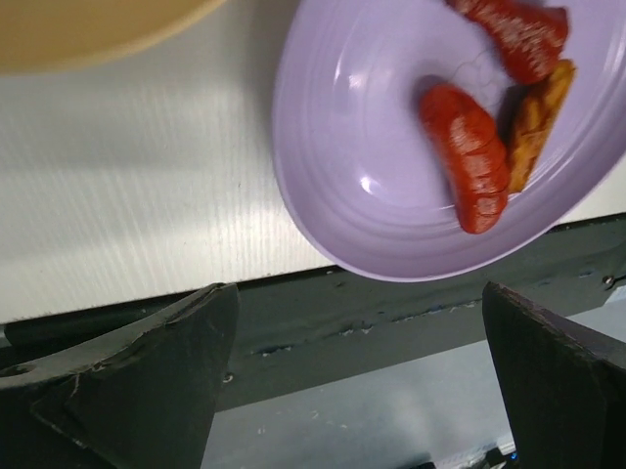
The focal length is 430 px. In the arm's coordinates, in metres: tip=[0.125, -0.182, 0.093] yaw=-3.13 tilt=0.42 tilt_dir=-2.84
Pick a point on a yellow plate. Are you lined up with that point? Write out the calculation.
Yellow plate: at (7, 36)
Where the gripper would land: (311, 203)
Offset right in the image ≈ -0.076 m
Offset up in the image ≈ 0.079 m
Image right, in the arm's axes = (cos(yaw), sin(yaw)) = (cos(-3.13), sin(-3.13)) = (-1.000, -0.012)
Image up, in the arm's axes = (-sin(yaw), cos(yaw)) = (0.012, -1.000)
Move = offset right · image right + offset up · image up = -0.076 · (-1.000, -0.012) + 0.079 · (0.012, -1.000) = (0.077, -0.078) m
Goal = tip + move = (0.125, -0.182) + (0.077, -0.078) = (0.202, -0.260) m
Length of the move = √(0.077² + (-0.078)²) = 0.110 m
Lined up (within 0.02 m)? 0.110 ≥ 0.02, so no
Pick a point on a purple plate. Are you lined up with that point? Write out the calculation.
Purple plate: at (364, 188)
Where the gripper would land: (311, 203)
Offset right in the image ≈ 0.033 m
Offset up in the image ≈ -0.014 m, after correcting for the viewing angle (in raw pixels, the point is above the landing spot)
Image right, in the arm's axes = (cos(yaw), sin(yaw)) = (cos(-3.13), sin(-3.13)) = (-1.000, -0.012)
Image up, in the arm's axes = (-sin(yaw), cos(yaw)) = (0.012, -1.000)
Move = offset right · image right + offset up · image up = 0.033 · (-1.000, -0.012) + (-0.014) · (0.012, -1.000) = (-0.033, 0.014) m
Goal = tip + move = (0.125, -0.182) + (-0.033, 0.014) = (0.092, -0.168) m
Length of the move = √((-0.033)² + 0.014²) = 0.036 m
Lined up (within 0.02 m)? 0.036 ≥ 0.02, so no
